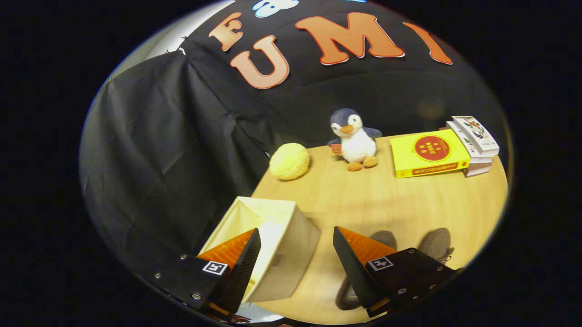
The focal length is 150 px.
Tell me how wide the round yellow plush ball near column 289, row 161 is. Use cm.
14.6 cm
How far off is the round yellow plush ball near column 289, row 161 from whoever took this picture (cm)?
53.3 cm
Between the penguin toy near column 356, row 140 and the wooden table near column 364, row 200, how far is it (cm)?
21.4 cm
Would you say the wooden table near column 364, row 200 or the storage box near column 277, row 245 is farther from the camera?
the wooden table
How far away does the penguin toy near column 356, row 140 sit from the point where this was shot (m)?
0.443 m
